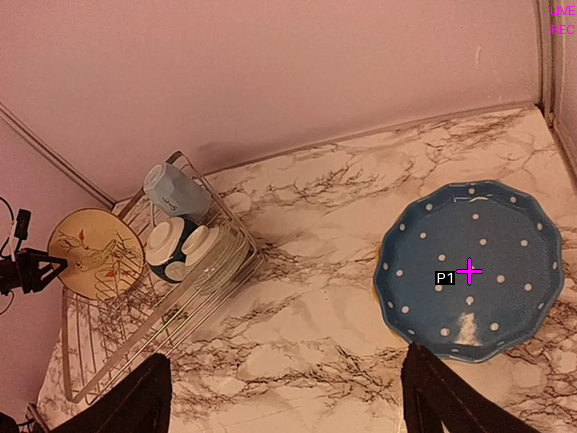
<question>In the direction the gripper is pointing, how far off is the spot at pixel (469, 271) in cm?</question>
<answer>15.0 cm in the pointing direction.</answer>
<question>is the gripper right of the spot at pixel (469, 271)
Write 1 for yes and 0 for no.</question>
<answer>0</answer>
